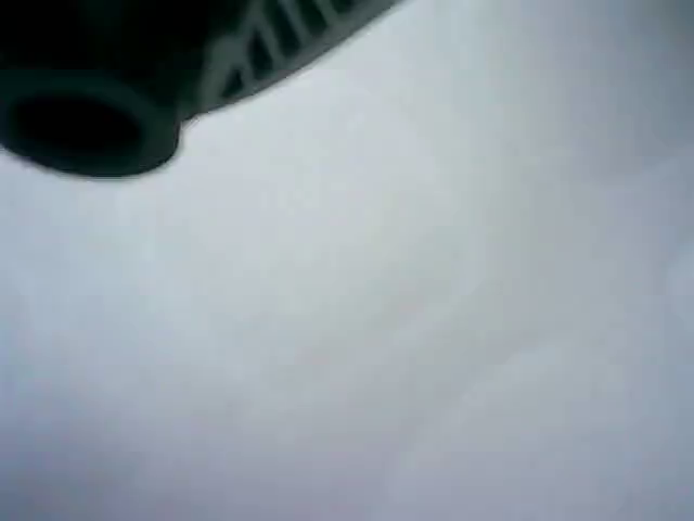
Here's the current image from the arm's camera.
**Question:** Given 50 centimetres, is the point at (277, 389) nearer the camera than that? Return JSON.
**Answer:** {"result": true}

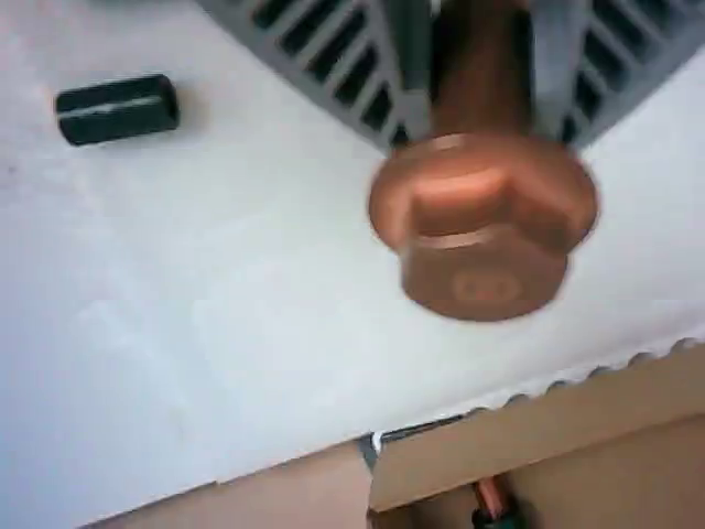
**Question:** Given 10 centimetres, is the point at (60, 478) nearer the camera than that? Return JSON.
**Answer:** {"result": false}

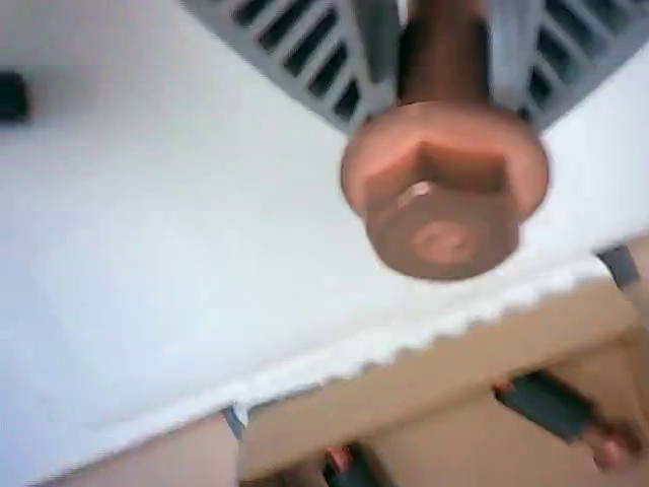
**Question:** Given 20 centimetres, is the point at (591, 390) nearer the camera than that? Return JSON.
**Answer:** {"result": false}

